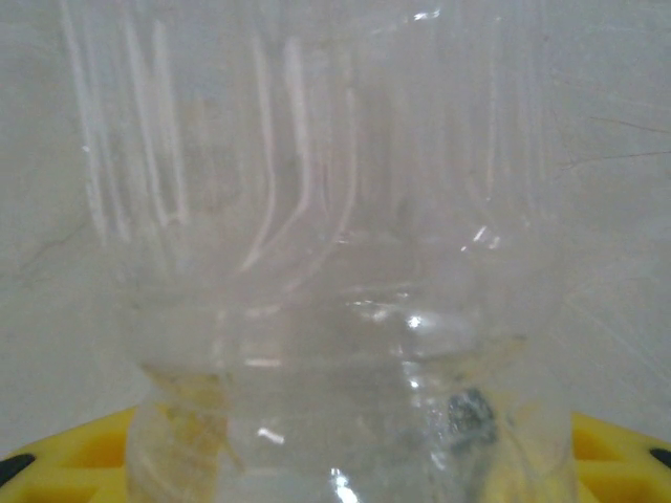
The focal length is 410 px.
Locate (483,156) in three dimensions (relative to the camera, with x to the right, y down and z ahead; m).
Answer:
(0.053, -0.033, 0.142)

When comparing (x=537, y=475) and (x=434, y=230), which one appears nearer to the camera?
(x=537, y=475)

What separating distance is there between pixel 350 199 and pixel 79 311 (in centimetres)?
11.6

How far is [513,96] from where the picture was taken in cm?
14.1

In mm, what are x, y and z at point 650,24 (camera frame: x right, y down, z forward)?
(106, -76, 136)

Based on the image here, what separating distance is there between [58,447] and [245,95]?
13.3 centimetres

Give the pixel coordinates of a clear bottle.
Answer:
(336, 263)

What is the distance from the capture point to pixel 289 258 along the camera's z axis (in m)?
0.152

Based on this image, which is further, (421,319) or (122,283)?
(122,283)

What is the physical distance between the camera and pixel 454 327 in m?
0.137

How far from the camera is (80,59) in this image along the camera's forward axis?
175mm

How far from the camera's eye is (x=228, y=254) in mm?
157

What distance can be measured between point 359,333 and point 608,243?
86 millimetres

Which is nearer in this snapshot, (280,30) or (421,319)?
(421,319)

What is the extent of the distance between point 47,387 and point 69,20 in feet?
0.511

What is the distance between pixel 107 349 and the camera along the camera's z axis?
6.21 inches

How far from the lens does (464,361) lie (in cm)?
13.5

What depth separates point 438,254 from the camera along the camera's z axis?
14.2 centimetres
